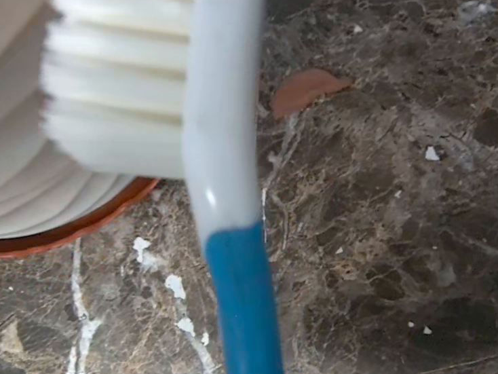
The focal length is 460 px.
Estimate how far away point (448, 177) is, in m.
0.220
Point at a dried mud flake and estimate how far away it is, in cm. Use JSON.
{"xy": [310, 87], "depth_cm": 22.6}
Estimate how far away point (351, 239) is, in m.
0.222
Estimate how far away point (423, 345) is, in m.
0.217
